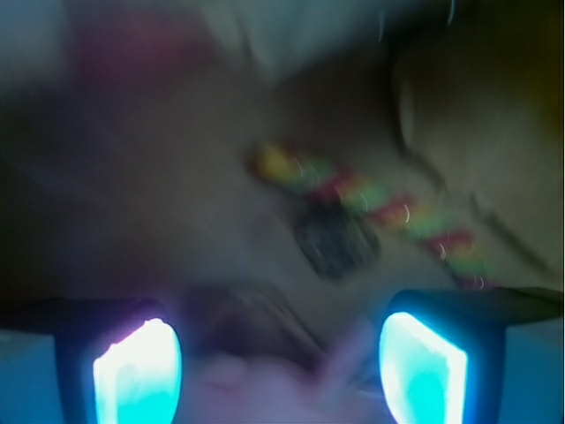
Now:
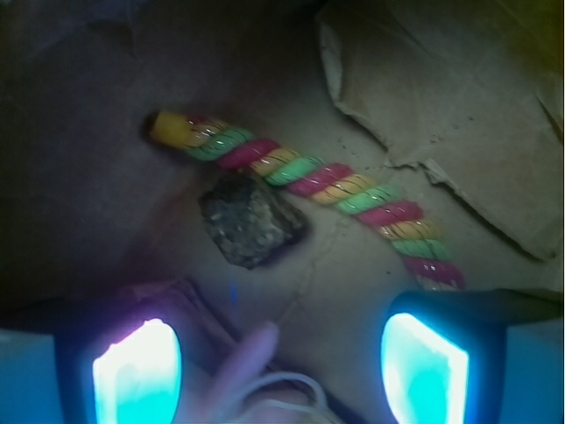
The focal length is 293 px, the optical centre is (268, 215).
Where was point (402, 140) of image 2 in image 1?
[456, 175]
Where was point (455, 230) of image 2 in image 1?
[496, 253]
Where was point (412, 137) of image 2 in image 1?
[464, 173]
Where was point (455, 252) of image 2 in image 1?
[496, 271]
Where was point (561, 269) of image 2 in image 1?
out of view
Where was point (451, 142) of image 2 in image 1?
[494, 178]
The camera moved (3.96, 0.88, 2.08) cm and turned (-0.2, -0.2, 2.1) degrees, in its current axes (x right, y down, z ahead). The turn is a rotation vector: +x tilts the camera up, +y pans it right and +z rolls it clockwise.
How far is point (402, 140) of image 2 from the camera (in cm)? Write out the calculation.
Match in image 1: (456, 175)
Lens distortion: too large to triangulate
Estimated depth ~ 13.0 cm
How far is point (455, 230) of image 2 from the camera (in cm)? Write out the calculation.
Match in image 1: (496, 253)
Lens distortion: too large to triangulate
Estimated depth ~ 12.7 cm
